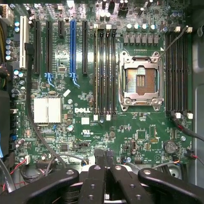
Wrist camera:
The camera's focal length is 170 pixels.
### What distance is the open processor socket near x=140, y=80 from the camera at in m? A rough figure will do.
Looks like 0.29 m.

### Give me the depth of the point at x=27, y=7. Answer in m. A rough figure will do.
Roughly 0.28 m.

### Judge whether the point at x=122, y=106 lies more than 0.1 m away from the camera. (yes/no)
Yes

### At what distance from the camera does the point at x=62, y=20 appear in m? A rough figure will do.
About 0.28 m from the camera.

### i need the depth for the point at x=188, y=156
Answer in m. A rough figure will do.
Looks like 0.29 m.

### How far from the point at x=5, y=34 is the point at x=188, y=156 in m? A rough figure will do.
I'd say 0.37 m.

